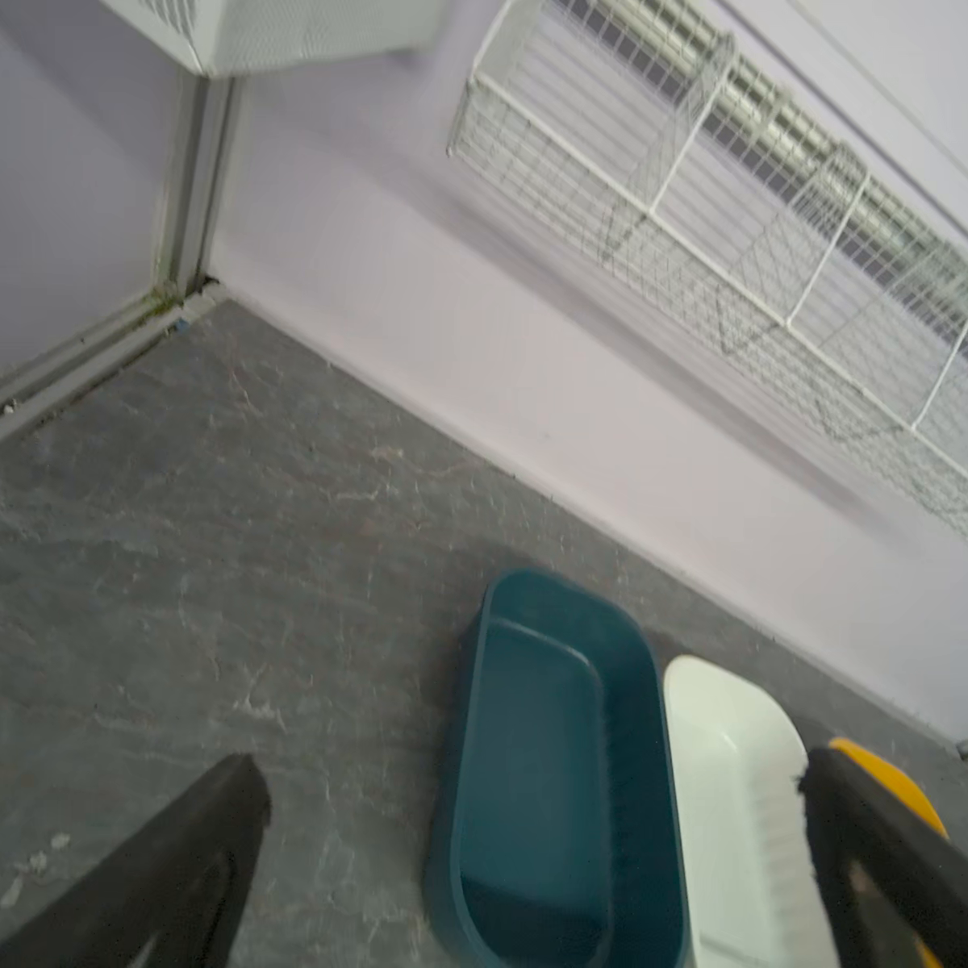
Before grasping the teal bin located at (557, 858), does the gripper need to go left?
Nope.

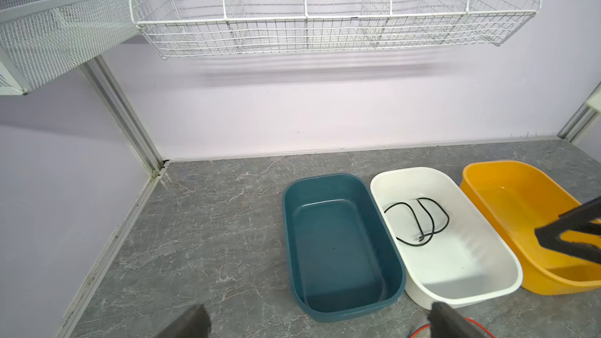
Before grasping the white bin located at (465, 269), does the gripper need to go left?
Nope.

